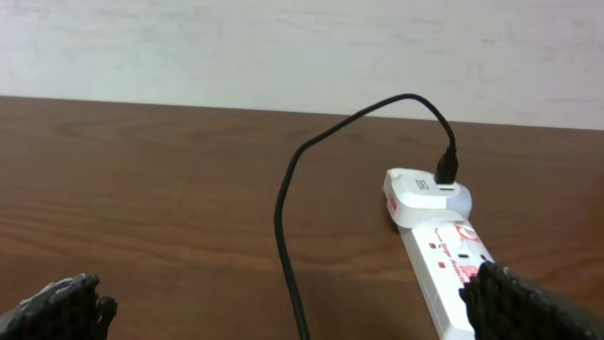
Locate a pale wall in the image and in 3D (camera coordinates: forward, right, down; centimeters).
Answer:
(254, 21), at (54.1, -7.0, -21.7)

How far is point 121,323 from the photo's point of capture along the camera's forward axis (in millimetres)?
262

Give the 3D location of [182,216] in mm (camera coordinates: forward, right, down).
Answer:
(370, -121, 46)

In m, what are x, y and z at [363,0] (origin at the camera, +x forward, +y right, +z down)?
(0.533, 0.086, -0.240)

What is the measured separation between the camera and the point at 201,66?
57.1 centimetres

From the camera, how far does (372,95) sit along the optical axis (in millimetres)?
605

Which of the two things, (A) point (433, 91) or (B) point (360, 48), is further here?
(A) point (433, 91)

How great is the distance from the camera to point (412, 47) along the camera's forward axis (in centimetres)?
57.0

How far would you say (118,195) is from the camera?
39.0cm

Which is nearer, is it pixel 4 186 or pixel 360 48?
pixel 4 186

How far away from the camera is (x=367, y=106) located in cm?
61.5

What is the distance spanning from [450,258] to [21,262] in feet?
1.185

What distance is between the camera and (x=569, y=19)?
0.556 m

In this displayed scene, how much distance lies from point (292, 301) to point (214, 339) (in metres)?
0.066

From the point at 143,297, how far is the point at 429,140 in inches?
17.33

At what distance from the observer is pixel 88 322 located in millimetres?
86

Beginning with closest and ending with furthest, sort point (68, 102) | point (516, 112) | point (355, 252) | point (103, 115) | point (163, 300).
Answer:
1. point (163, 300)
2. point (355, 252)
3. point (103, 115)
4. point (68, 102)
5. point (516, 112)

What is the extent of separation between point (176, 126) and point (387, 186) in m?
0.317

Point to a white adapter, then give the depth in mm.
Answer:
(427,191), 370 mm
